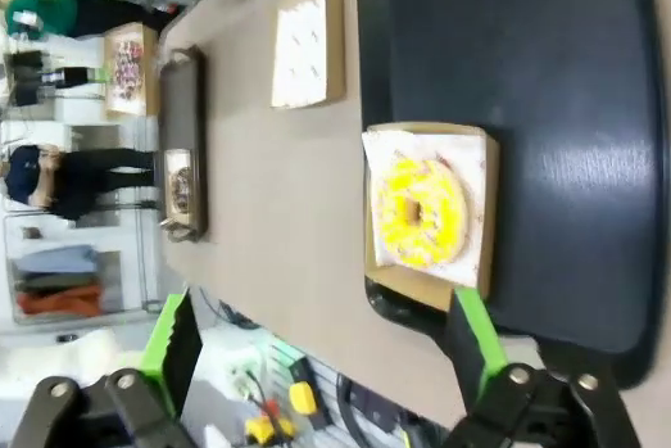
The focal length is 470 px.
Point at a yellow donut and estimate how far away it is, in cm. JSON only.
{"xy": [422, 204], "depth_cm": 37.1}
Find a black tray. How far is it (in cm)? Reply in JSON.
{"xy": [508, 19], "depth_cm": 33.2}
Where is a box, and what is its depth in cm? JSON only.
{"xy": [132, 41], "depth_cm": 62.9}
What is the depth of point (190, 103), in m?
0.920
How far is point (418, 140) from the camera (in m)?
0.375
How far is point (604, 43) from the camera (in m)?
0.268
